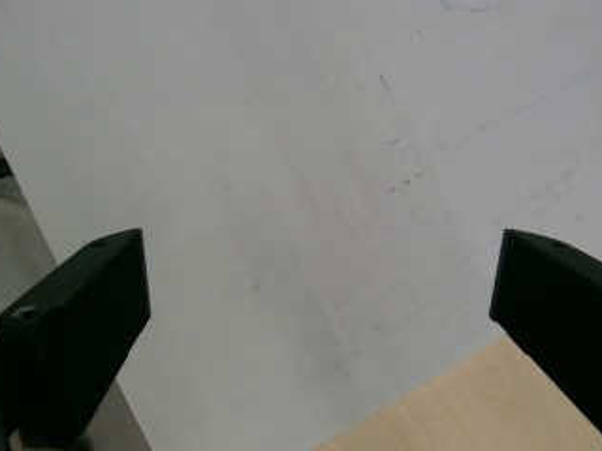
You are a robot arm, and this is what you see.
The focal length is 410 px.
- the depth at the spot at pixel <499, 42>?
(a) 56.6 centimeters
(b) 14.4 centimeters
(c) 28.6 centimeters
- (c)
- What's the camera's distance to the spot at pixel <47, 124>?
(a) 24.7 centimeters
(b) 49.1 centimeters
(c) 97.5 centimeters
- (a)
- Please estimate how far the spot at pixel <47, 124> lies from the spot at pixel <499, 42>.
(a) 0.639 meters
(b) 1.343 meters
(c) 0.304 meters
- (c)
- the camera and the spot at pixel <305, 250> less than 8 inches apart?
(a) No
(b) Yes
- (a)
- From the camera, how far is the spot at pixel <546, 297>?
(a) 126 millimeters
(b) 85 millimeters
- (b)
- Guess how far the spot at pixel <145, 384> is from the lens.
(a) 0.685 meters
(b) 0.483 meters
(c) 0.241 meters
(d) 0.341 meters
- (c)
